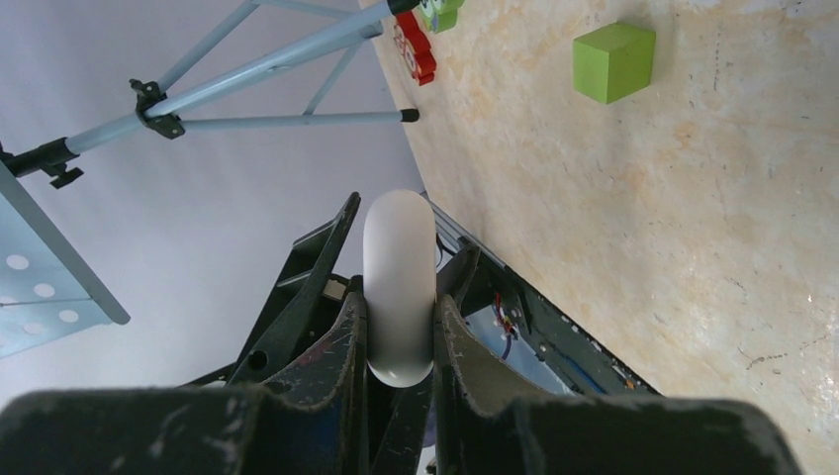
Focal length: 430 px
**Judging by the image, how wide do you think the case at (399, 257) is?
A) 0.076 m
B) 0.139 m
C) 0.023 m
D) 0.042 m**
C) 0.023 m

**what length is the case at (399, 257)
A) 0.064 m
B) 0.043 m**
A) 0.064 m

**Please report the distance between the lens and the case at (399, 257).
A) 0.210 m
B) 0.134 m
C) 0.330 m
D) 0.085 m**
B) 0.134 m

**What's the as-the-crow-flies distance from the case at (399, 257) to the green cube at (613, 61)?
A) 0.058 m
B) 0.134 m
C) 0.088 m
D) 0.204 m**
B) 0.134 m

